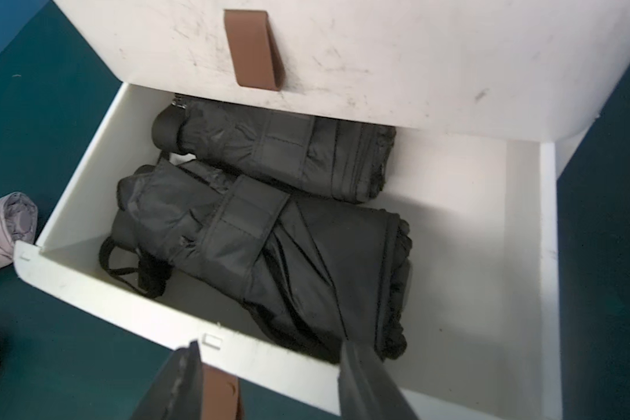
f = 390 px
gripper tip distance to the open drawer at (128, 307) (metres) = 0.109
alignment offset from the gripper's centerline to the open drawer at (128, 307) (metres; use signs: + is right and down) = (-0.064, 0.054)
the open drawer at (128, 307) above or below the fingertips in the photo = above
